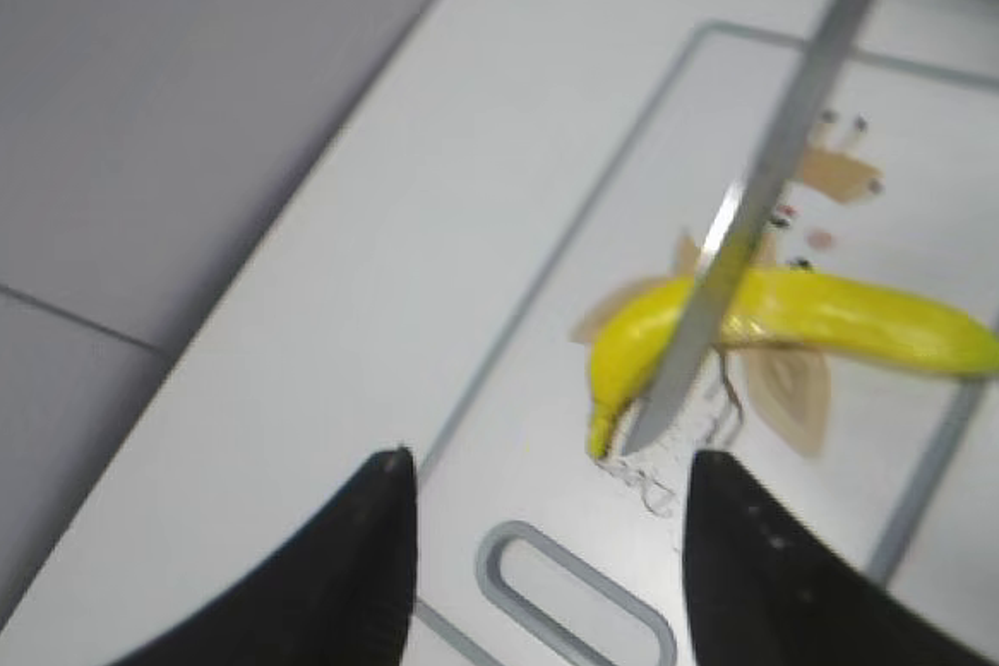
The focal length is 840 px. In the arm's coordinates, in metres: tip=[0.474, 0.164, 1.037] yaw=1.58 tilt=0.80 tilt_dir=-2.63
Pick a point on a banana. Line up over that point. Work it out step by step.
Banana: pixel (835, 314)
Spot straight below the gripper: (829, 559)
Offset right in the image ≈ 0.016 m
Offset up in the image ≈ 0.096 m
Image right, in the arm's axes = (cos(yaw), sin(yaw)) = (cos(1.58), sin(1.58)) = (-0.009, 1.000)
Image up, in the arm's axes = (-sin(yaw), cos(yaw)) = (-1.000, -0.009)
Move = offset right · image right + offset up · image up = 0.016 · (-0.009, 1.000) + 0.096 · (-1.000, -0.009) = (-0.096, 0.015) m
Goal = tip + move = (0.474, 0.164) + (-0.096, 0.015) = (0.378, 0.179) m
Length of the move = √((-0.096)² + 0.015²) = 0.097 m
Lined up before the move (within 0.02 m)? 0.097 ≥ 0.02, so no
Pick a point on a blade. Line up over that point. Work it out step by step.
Blade: pixel (725, 245)
Spot straight below the gripper: (829, 559)
Offset right in the image ≈ -0.030 m
Offset up in the image ≈ 0.138 m
Image right, in the arm's axes = (cos(yaw), sin(yaw)) = (cos(1.58), sin(1.58)) = (-0.009, 1.000)
Image up, in the arm's axes = (-sin(yaw), cos(yaw)) = (-1.000, -0.009)
Move = offset right · image right + offset up · image up = -0.030 · (-0.009, 1.000) + 0.138 · (-1.000, -0.009) = (-0.138, -0.031) m
Goal = tip + move = (0.474, 0.164) + (-0.138, -0.031) = (0.336, 0.133) m
Length of the move = √((-0.138)² + (-0.031)²) = 0.141 m
Lined up before the move (within 0.02 m)? 0.141 ≥ 0.02, so no
